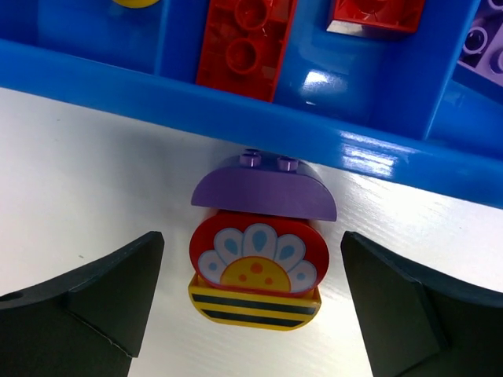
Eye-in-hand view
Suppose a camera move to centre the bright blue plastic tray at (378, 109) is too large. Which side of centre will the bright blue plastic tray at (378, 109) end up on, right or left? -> Left.
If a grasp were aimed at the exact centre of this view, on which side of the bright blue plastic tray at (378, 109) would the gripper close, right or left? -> Left.
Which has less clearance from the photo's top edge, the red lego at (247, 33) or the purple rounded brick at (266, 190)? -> The red lego.
